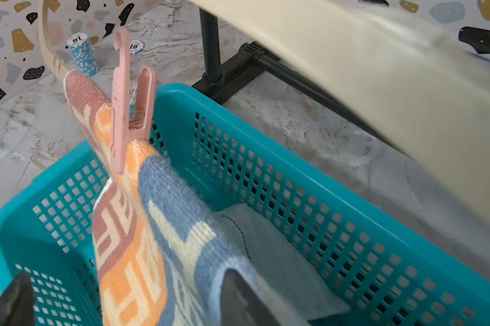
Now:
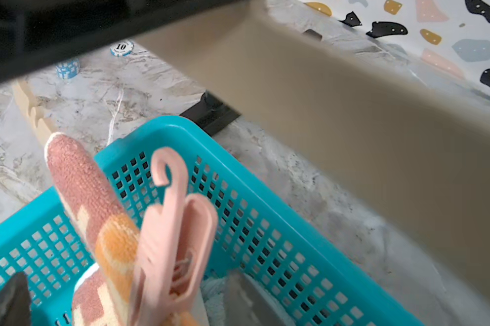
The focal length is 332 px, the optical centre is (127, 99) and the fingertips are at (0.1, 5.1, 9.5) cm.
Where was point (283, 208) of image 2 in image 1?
[275, 146]
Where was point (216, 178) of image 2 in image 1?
[213, 128]
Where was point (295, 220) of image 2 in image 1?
[286, 154]
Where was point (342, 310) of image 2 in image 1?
[340, 229]
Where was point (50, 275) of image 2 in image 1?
[82, 220]
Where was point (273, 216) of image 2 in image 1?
[265, 152]
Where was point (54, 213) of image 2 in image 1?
[82, 163]
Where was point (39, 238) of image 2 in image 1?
[72, 185]
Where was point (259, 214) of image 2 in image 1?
[254, 154]
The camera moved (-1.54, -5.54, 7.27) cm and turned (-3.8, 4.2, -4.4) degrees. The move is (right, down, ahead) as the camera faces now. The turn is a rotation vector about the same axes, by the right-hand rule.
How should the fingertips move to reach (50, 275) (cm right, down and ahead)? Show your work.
Same point in image 1: (82, 220)
Lens distortion: small
Corrected for the turn = (82, 220) rotated by (3.8, -4.2, 4.4) degrees = (50, 192)
Shift in y = 192 − 275 = -83 px
Pixels from centre = 192 − 99 = 93 px
Depth = (focal length × move down − pixels from centre × move ahead) / shift = (332 × (-5.54) − 93 × 7.27) / (-83) = (-1839.28 − 676.11) / (-83) = -2515.39 / (-83) = 30.3 cm
Right of the camera ≈ -7.1 cm
Down from the camera ≈ 15.1 cm
From the fingertips = (right, down, depth) − fingertips = (-7.1, 15.1, 30.3) − (0.1, 5.1, 9.5) = (-7.2, 10.0, 20.8) cm
Between the fingers? no
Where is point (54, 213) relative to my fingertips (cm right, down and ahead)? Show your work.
Same point in image 1: (82, 163)
Lens distortion: small
Corrected for the turn = (82, 163) rotated by (3.8, -4.2, 4.4) degrees = (54, 137)
Shift in y = 137 − 213 = -76 px
Pixels from centre = 137 − 99 = 38 px
Depth = (focal length × move down − pixels from centre × move ahead) / shift = (332 × (-5.54) − 38 × 7.27) / (-76) = (-1839.28 − 276.26) / (-76) = -2115.54 / (-76) = 27.8 cm
Right of the camera ≈ -6.2 cm
Down from the camera ≈ 9.0 cm
From the fingertips = (right, down, depth) − fingertips = (-6.2, 9.0, 27.8) − (0.1, 5.1, 9.5) = (-6.3, 3.9, 18.3) cm
Between the fingers? no
